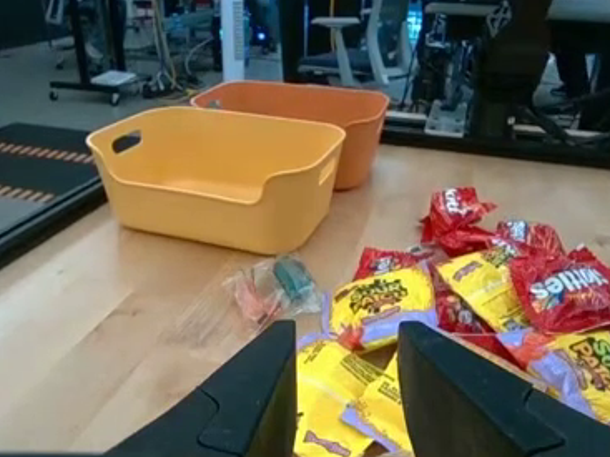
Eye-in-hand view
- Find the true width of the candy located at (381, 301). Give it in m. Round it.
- 0.07 m, roughly.
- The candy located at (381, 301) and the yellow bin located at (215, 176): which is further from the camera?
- The yellow bin is further away.
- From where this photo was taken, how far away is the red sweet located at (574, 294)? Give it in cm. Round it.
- 31 cm, roughly.
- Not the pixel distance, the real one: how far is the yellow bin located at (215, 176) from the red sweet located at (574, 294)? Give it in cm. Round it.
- Roughly 37 cm.
